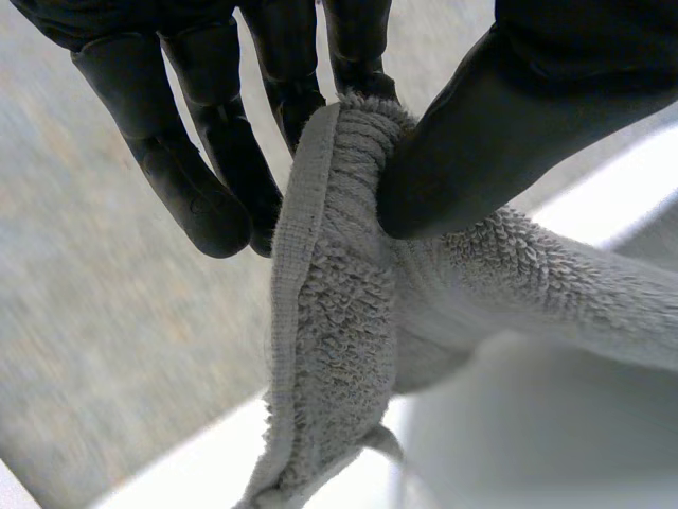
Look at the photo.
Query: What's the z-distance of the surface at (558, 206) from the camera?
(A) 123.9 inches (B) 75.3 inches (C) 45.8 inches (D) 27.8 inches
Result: D
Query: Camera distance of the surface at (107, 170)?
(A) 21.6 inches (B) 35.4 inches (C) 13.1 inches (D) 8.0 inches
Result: A
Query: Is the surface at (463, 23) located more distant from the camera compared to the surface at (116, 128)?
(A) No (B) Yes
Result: B
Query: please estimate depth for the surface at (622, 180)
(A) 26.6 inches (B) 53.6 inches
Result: A
